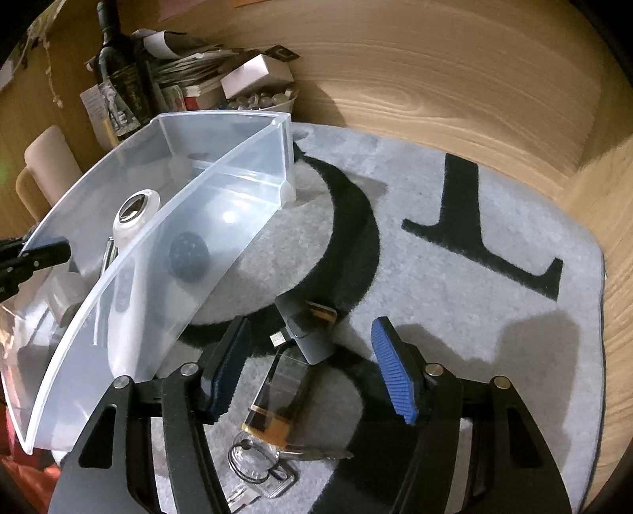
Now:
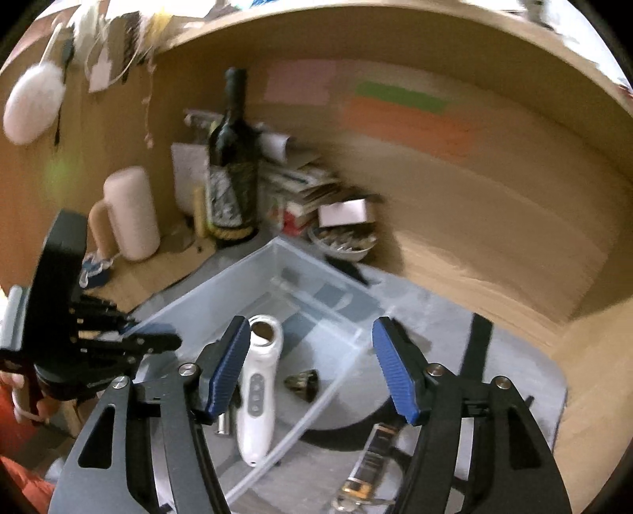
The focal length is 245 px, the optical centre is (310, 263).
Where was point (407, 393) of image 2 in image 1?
on the gripper
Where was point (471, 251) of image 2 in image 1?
[420, 82]
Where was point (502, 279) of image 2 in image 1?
[473, 112]
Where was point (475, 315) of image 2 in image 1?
[448, 155]
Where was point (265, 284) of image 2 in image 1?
[165, 170]
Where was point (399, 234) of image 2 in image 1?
[325, 86]
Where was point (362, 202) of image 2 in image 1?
[261, 56]
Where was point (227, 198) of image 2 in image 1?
[118, 106]
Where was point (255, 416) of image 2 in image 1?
[123, 312]
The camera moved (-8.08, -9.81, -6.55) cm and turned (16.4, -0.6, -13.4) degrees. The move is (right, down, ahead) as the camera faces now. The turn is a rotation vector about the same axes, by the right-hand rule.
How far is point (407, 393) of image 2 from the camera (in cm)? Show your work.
In image 1: it moves with the camera, so can't triangulate
Depth ~ 6.8 cm
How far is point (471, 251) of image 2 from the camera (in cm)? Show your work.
In image 1: (420, 82)
Lens distortion: too large to triangulate
Depth ~ 33.2 cm
